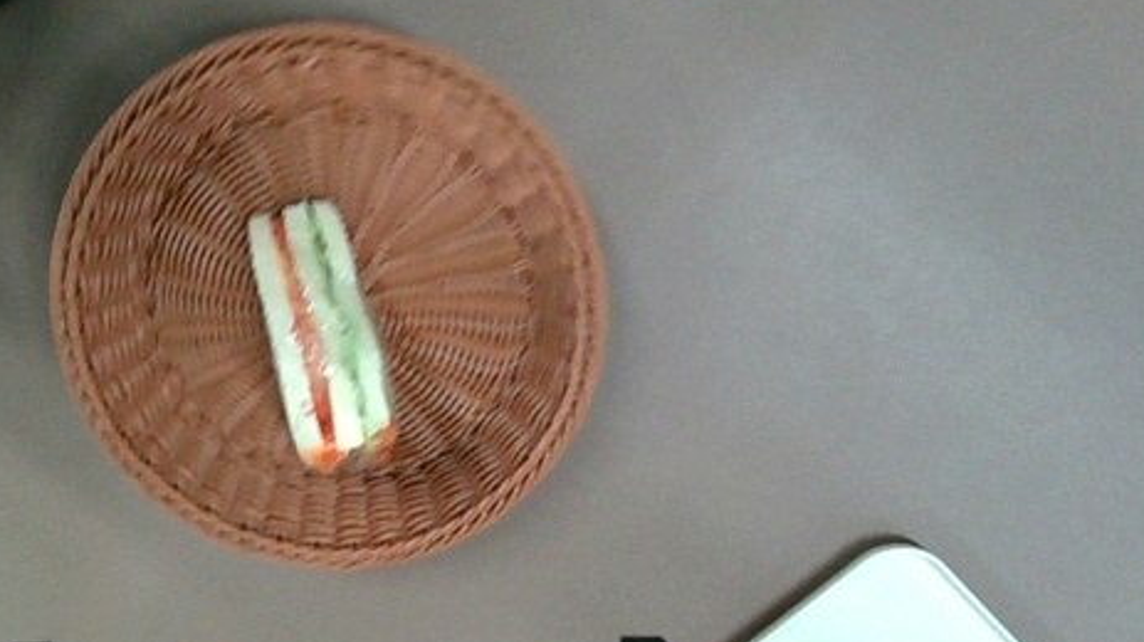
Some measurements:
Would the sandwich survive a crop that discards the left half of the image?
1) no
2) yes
1)
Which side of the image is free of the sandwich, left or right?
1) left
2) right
2)
